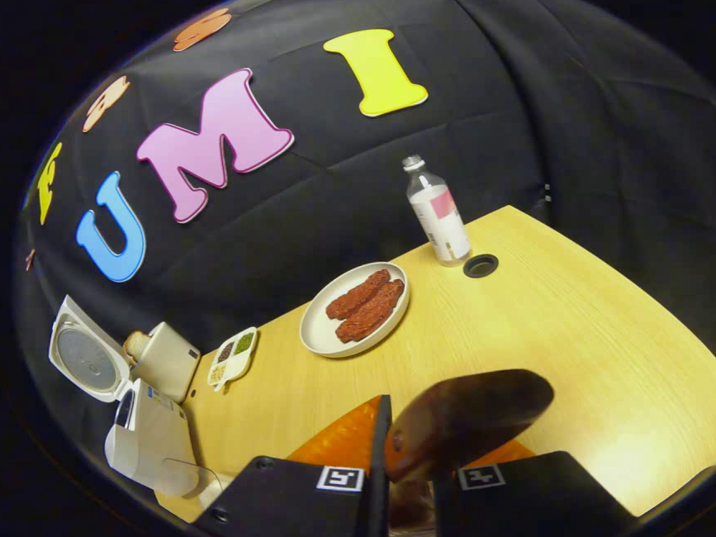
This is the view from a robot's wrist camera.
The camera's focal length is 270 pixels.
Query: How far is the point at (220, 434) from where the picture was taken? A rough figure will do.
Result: Depth: 33 cm.
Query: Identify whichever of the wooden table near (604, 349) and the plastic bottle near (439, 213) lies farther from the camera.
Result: That would be the plastic bottle.
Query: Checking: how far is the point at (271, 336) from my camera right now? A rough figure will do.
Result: Depth: 52 cm.
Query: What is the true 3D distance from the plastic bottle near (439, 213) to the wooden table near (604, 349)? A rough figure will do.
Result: Estimated: 28 cm.
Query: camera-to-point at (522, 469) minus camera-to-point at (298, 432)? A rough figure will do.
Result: -22 cm, approximately.
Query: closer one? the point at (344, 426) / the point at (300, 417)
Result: It looks like the point at (344, 426) is nearer.
